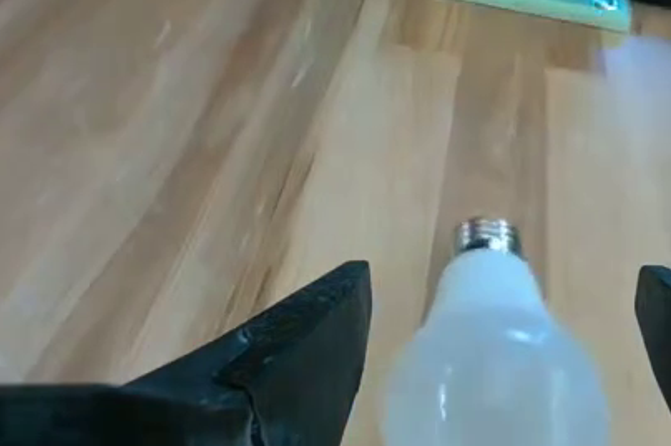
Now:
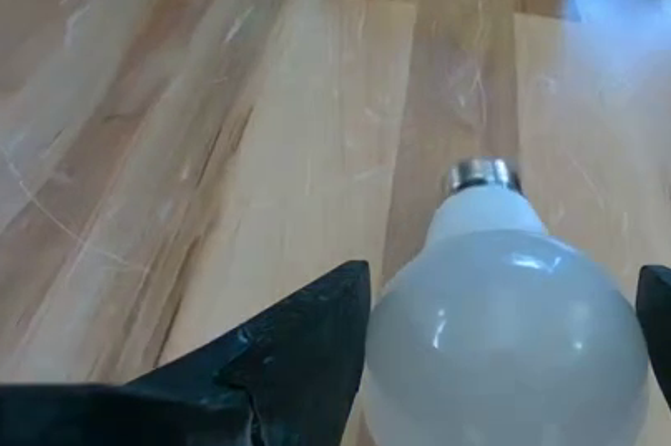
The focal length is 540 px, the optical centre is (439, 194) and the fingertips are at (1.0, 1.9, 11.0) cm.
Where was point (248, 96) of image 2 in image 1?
[313, 138]
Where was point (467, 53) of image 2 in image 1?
[503, 105]
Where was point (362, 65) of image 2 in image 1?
[411, 112]
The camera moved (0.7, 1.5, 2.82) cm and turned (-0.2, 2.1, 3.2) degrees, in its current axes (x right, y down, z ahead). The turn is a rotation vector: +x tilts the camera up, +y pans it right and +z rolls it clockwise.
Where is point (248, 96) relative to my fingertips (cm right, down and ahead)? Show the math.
Same point in image 1: (313, 138)
Lens distortion: small
Corrected for the turn = (313, 138) rotated by (0.2, -2.1, -3.2) degrees = (289, 143)
Shift in y = 143 - 96 = 47 px
Pixels from centre = 143 - 194 = -51 px
Depth = (focal length * move down - pixels from centre * move ahead) / shift = (540 * 1.5 - (-51) * 2.82) / 47 = (810 - (-143.82)) / 47 = 953.82 / 47 = 20.3 cm
Right of the camera = (x - centre x) * depth / focal length = (248 - 439) * 20.3 / 540 = -7.2 cm
Down from the camera = (y - centre y) * depth / focal length = (96 - 194) * 20.3 / 540 = -3.7 cm
From the fingertips = (right, down, depth) - fingertips = (-7.2, -3.7, 20.3) - (1.0, 1.9, 11.0) = (-8.2, -5.6, 9.3) cm
Between the fingers? no
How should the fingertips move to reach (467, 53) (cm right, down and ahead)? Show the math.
Same point in image 1: (503, 105)
Lens distortion: small
Corrected for the turn = (503, 105) rotated by (0.2, -2.1, -3.2) degrees = (478, 101)
Shift in y = 101 - 53 = 48 px
Pixels from centre = 101 - 194 = -93 px
Depth = (focal length * move down - pixels from centre * move ahead) / shift = (540 * 1.5 - (-93) * 2.82) / 48 = (810 - (-262.26)) / 48 = 1072.26 / 48 = 22.3 cm
Right of the camera = (x - centre x) * depth / focal length = (467 - 439) * 22.3 / 540 = 1.2 cm
Down from the camera = (y - centre y) * depth / focal length = (53 - 194) * 22.3 / 540 = -5.8 cm
From the fingertips = (right, down, depth) - fingertips = (1.2, -5.8, 22.3) - (1.0, 1.9, 11.0) = (0.2, -7.7, 11.3) cm
Between the fingers? no
